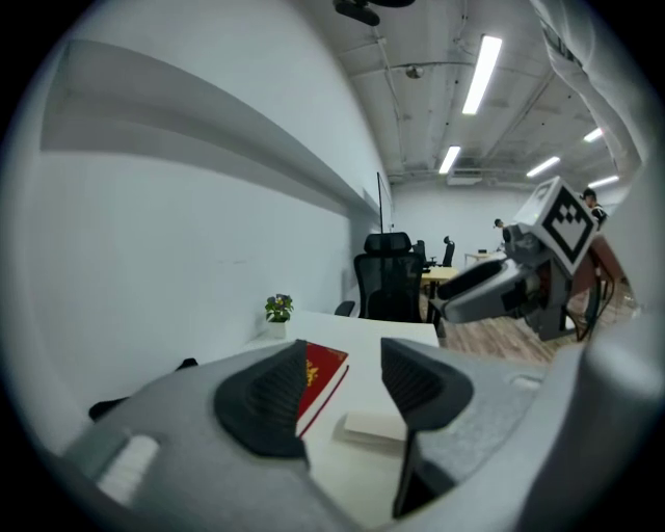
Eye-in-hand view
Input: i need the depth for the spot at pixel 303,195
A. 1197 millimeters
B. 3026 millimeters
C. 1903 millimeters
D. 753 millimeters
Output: D. 753 millimeters
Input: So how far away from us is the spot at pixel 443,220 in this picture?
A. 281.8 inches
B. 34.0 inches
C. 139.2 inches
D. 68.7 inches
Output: C. 139.2 inches
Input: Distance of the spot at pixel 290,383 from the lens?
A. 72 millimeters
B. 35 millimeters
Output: A. 72 millimeters
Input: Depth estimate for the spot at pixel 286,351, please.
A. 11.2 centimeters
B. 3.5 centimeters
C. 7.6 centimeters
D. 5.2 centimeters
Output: C. 7.6 centimeters
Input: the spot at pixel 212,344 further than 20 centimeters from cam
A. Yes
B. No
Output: A. Yes
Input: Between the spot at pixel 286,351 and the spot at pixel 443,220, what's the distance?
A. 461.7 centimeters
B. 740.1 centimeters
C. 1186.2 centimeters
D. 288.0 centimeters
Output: A. 461.7 centimeters
